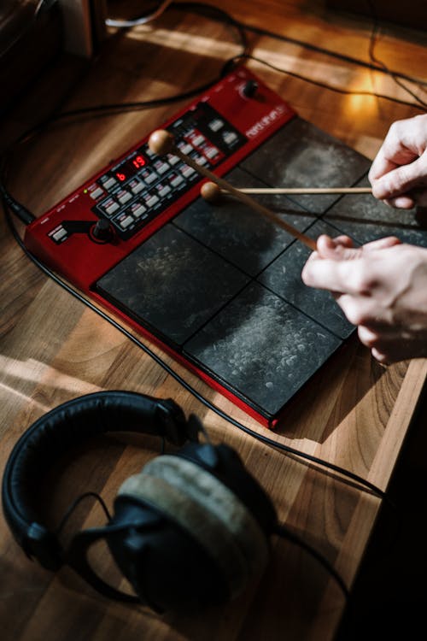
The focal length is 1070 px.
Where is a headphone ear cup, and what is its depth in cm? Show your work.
Position in the image: (201, 519)
Edge pixels: (147, 464), (258, 573)
Size in pixels = √((258 - 147)² + (573 - 464)²) = 156 px
Physical size ≈ 9.5 cm
Depth = focal length · physical size / size in pixels = 1070 · 9.5 / 156 = 65.2 cm
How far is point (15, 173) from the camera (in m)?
0.928
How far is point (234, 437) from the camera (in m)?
0.793
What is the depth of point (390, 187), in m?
0.862
